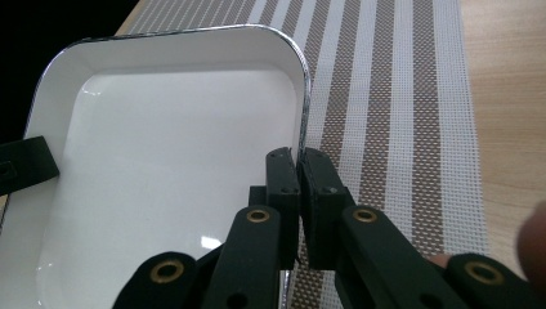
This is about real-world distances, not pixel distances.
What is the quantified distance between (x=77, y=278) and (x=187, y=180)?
0.072 metres

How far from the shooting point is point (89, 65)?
0.527 feet

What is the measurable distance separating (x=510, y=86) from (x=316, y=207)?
0.424 ft

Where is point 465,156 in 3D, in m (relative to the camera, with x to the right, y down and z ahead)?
(0.087, 0.001, 0.125)

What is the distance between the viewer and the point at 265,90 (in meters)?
0.132

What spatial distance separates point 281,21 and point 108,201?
0.175 m

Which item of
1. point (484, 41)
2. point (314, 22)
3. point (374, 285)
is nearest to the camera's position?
point (374, 285)

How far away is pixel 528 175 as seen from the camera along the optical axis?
11.3cm

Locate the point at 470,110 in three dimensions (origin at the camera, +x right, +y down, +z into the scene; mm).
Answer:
(97, -22, 135)

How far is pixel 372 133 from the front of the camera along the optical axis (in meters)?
0.145

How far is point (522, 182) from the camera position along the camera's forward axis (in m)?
0.113

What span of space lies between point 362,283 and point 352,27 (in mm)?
175

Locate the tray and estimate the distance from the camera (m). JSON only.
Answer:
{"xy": [174, 160], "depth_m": 0.141}

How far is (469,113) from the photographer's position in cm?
13.4

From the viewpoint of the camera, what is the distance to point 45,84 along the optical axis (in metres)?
0.143

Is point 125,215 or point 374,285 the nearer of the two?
point 374,285

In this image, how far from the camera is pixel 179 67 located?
0.155 metres

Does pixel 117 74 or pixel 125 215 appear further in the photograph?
pixel 117 74
